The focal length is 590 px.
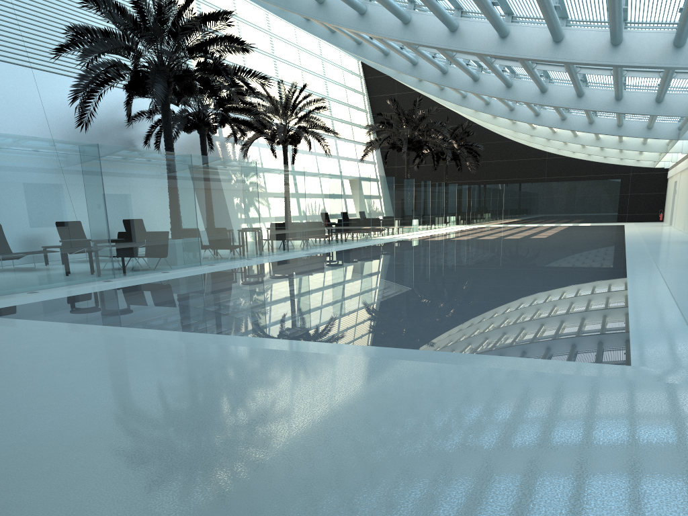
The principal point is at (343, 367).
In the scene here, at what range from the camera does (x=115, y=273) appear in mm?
12199

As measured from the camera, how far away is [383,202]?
25.5 m

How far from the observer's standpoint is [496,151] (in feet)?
131

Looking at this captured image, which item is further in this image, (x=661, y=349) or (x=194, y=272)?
(x=194, y=272)

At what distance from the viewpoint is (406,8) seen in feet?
38.7

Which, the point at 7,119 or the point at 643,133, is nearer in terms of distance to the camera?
the point at 7,119

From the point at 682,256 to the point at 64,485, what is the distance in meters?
14.5

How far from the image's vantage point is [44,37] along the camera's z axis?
1844 centimetres

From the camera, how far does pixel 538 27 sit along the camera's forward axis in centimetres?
1035

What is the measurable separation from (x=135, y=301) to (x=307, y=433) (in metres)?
6.73

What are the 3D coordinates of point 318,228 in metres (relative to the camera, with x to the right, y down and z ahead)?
(-0.87, -4.80, 20.25)

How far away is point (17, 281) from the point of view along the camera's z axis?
1023cm

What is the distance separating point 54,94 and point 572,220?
1211 inches

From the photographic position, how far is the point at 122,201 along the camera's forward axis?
12.2 m

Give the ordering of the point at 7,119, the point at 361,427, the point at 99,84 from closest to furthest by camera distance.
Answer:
the point at 361,427, the point at 99,84, the point at 7,119

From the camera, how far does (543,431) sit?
11.1ft

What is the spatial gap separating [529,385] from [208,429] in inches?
89.6

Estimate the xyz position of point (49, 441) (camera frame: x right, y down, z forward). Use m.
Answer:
(-1.73, 0.43, 3.43)

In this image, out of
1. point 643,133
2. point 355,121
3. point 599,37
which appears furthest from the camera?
point 355,121

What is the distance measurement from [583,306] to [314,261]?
9.04 metres

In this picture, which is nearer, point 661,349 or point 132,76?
point 661,349

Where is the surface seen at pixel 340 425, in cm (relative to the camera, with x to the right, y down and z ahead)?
(-2, 36, 355)

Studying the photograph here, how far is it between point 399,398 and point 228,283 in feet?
26.1
